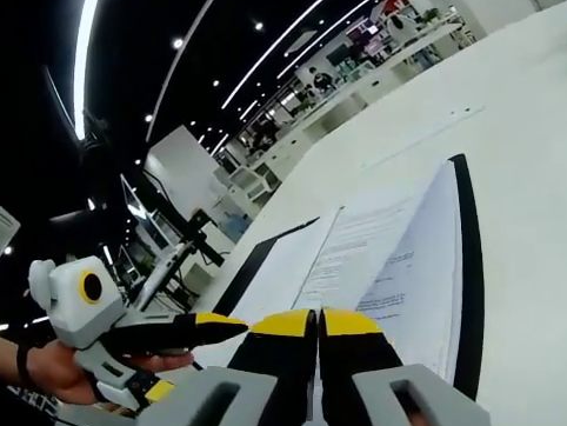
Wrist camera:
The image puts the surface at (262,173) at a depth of 3.5 m.
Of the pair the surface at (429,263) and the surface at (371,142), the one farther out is the surface at (371,142).
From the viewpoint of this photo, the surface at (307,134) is 2.7 m away.
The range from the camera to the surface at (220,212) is 4.5 m.
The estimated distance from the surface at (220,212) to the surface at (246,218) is 0.6 m.
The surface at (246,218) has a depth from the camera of 4.3 m.
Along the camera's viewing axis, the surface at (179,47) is 2.5 m out.
